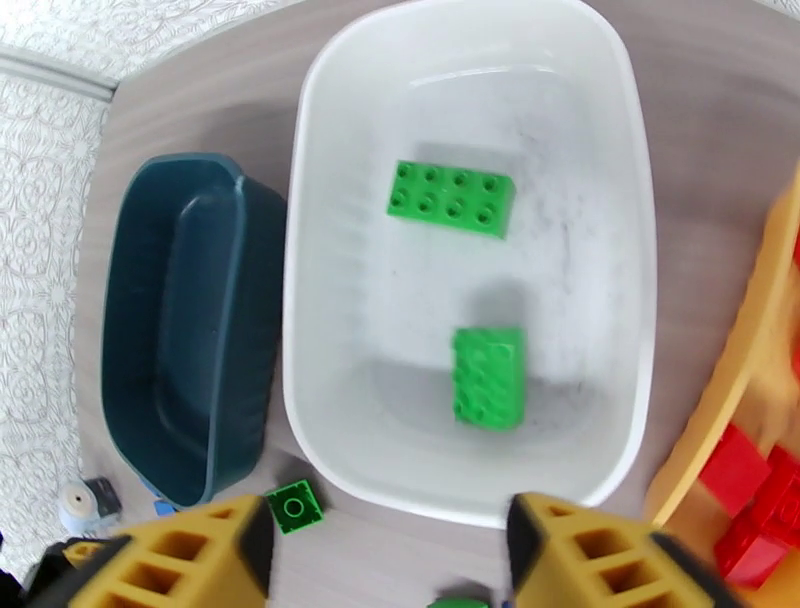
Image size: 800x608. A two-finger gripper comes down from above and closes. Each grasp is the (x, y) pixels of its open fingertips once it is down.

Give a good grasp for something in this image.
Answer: [[446, 372], [546, 376]]

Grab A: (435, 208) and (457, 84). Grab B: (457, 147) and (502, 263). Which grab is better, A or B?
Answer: B

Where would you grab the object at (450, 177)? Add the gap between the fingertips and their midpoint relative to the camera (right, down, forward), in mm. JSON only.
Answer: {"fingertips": [[442, 248], [464, 156]], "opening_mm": 53, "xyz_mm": [30, -57, 220]}

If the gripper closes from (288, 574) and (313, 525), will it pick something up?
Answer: No

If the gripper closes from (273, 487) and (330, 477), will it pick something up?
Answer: No

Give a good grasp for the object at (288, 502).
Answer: [[275, 521], [354, 508]]

